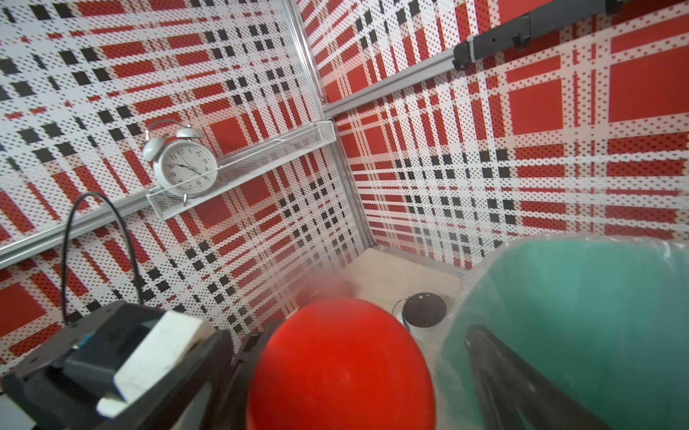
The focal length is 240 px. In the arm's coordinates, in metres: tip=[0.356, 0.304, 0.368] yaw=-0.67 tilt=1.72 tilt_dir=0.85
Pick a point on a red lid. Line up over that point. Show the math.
Red lid: pixel (341, 373)
Going straight down, the gripper lands at: (348, 348)
Gap right in the image ≈ -0.001 m
Gap up in the image ≈ -0.015 m
Image right, in the arm's axes = (cos(yaw), sin(yaw)) = (cos(-0.67), sin(-0.67)) = (0.784, -0.621)
Image up, in the arm's axes = (-sin(yaw), cos(yaw)) = (0.621, 0.784)
Move = gap right × image right + gap up × image up = -0.001 × (0.784, -0.621) + (-0.015) × (0.621, 0.784) = (-0.010, -0.011) m
New position = tip + move = (0.356, 0.304) + (-0.010, -0.011) = (0.346, 0.293) m
Distance to move = √((-0.010)² + (-0.011)²) = 0.015 m
Lined up already (within 0.02 m)? 0.015 < 0.02, so yes
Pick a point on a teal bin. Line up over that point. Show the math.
Teal bin: pixel (582, 302)
Going straight down, the gripper lands at: (348, 348)
Gap right in the image ≈ 0.197 m
Gap up in the image ≈ 0.129 m
Image right, in the arm's axes = (cos(yaw), sin(yaw)) = (cos(-0.67), sin(-0.67)) = (0.784, -0.621)
Image up, in the arm's axes = (-sin(yaw), cos(yaw)) = (0.621, 0.784)
Move = gap right × image right + gap up × image up = 0.197 × (0.784, -0.621) + 0.129 × (0.621, 0.784) = (0.235, -0.021) m
New position = tip + move = (0.356, 0.304) + (0.235, -0.021) = (0.591, 0.283) m
Distance to move = √(0.235² + (-0.021)²) = 0.236 m
Lined up already (within 0.02 m)? 0.236 ≥ 0.02, so no
